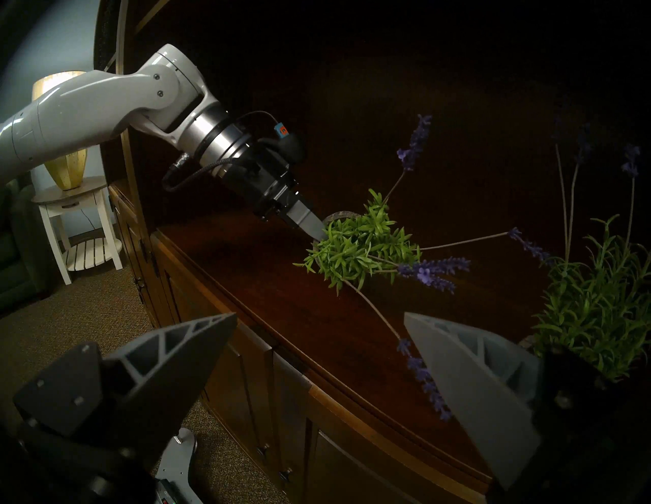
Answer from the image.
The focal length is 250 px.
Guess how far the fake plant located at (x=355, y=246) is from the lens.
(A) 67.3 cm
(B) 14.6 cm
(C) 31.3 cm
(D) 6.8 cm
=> (C) 31.3 cm
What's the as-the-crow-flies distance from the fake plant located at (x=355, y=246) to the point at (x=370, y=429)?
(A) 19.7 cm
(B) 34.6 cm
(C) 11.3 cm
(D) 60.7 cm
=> (A) 19.7 cm
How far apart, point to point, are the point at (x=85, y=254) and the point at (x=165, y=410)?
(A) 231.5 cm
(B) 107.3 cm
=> (A) 231.5 cm
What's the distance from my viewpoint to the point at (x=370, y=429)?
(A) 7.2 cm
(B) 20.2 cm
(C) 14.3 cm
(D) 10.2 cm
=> (B) 20.2 cm
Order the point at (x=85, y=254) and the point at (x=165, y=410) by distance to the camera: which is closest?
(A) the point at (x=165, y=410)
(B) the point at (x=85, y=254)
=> (A) the point at (x=165, y=410)
